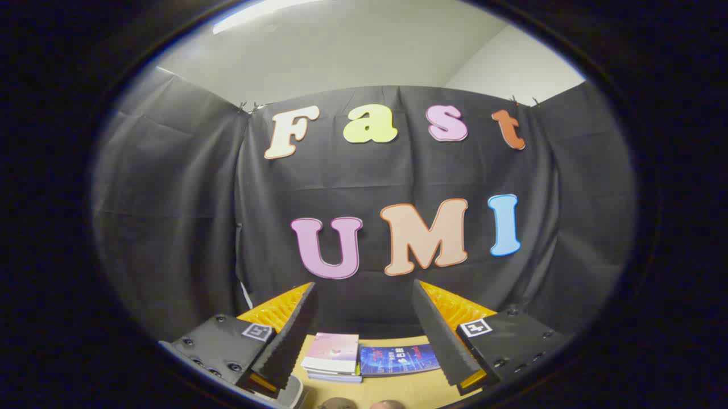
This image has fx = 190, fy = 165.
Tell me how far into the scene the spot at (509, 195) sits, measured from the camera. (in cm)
I'd say 74.9 cm.
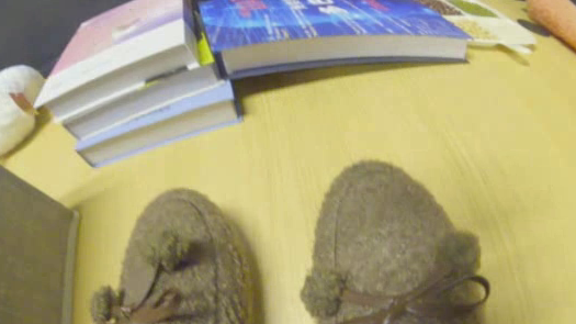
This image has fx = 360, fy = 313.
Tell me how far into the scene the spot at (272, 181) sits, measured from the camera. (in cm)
I'd say 28.8 cm.
